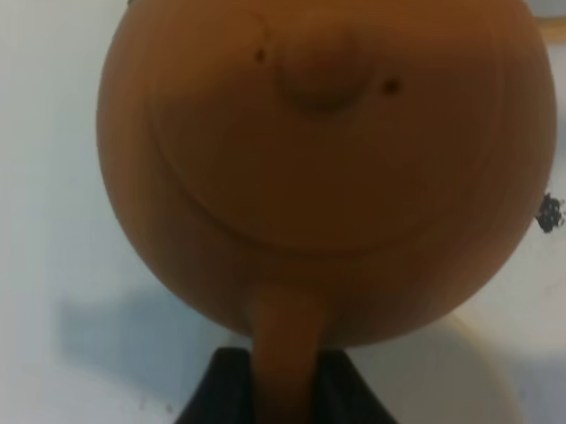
[request] How much depth separates the spot at pixel 292,413 from the spot at pixel 430,368? A rough figure will do. Answer in a sentence.
[reply] From the camera, the spot at pixel 430,368 is more distant than the spot at pixel 292,413 by 0.11m.
[request] How far away does the spot at pixel 414,364 sit from the point where this was shot? A rough figure will do. Answer in a sentence.
[reply] The z-distance from the camera to the spot at pixel 414,364 is 0.22m.
[request] i need the depth for the spot at pixel 508,364
A rough figure will do. Answer in a sentence.
[reply] The spot at pixel 508,364 has a depth from the camera of 0.21m.
[request] Can you tell me whether the spot at pixel 307,384 or the spot at pixel 529,334 is closer to the camera? Answer in a sentence.
[reply] From the camera's viewpoint, the closer of the spot at pixel 307,384 and the spot at pixel 529,334 is the spot at pixel 307,384.
